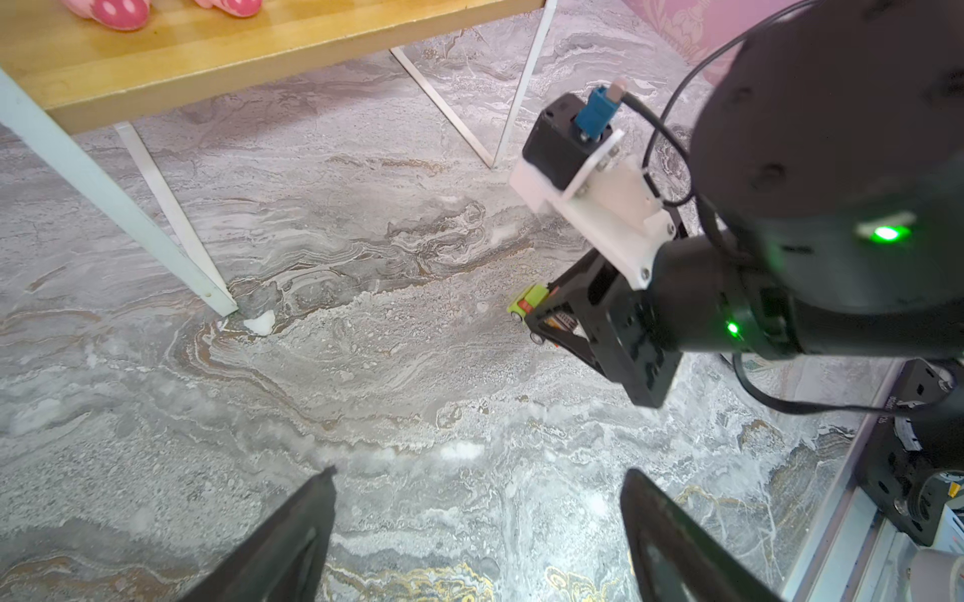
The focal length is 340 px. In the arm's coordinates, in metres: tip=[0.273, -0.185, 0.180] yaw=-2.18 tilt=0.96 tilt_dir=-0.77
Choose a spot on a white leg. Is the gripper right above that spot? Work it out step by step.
White leg: pixel (523, 82)
Spot straight below the gripper: (426, 481)
Offset right in the picture ≈ 0.057 m
Offset up in the picture ≈ 0.289 m
Picture right, in the arm's axes = (cos(yaw), sin(yaw)) = (cos(-2.18), sin(-2.18)) = (-0.572, -0.820)
Picture up, in the arm's axes = (-sin(yaw), cos(yaw)) = (0.820, -0.572)
Move = offset right × picture right + offset up × picture up = 0.057 × (-0.572, -0.820) + 0.289 × (0.820, -0.572) = (0.204, -0.212) m
Goal = tip + move = (0.273, -0.185) + (0.204, -0.212) = (0.477, -0.397) m
Distance to move = √(0.204² + (-0.212)²) = 0.294 m
Lined up (within 0.02 m)? 0.294 ≥ 0.02, so no
